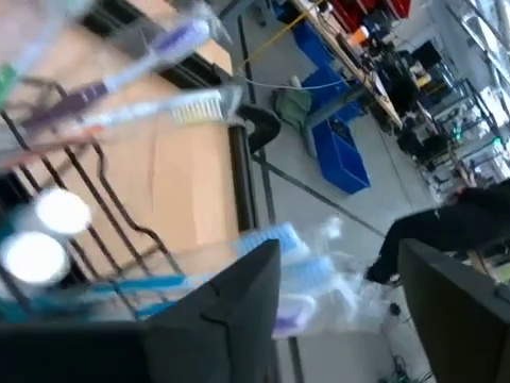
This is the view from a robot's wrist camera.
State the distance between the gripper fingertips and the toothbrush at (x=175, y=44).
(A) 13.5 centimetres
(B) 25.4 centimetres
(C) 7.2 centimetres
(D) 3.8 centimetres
A
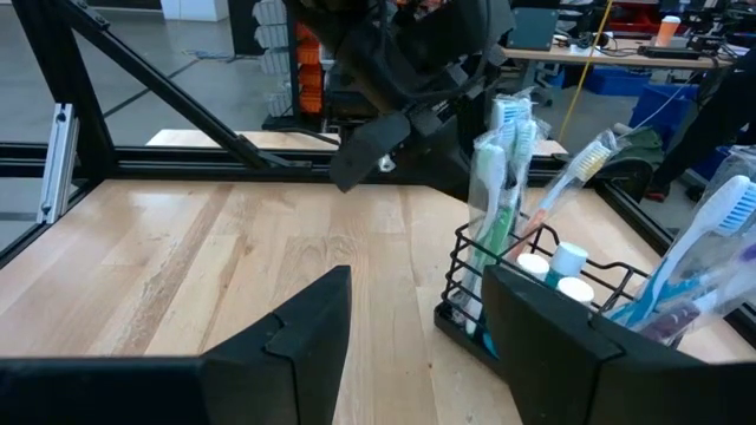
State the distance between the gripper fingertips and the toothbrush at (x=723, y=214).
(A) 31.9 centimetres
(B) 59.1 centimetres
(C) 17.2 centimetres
C
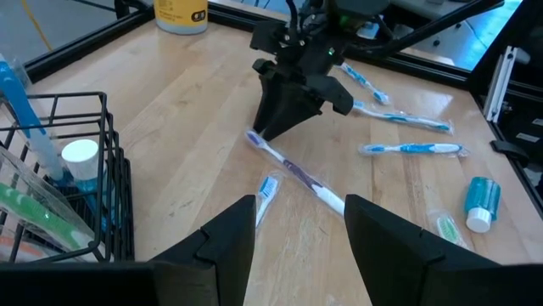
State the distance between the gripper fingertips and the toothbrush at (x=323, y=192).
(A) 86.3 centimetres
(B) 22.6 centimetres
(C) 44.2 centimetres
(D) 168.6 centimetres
B
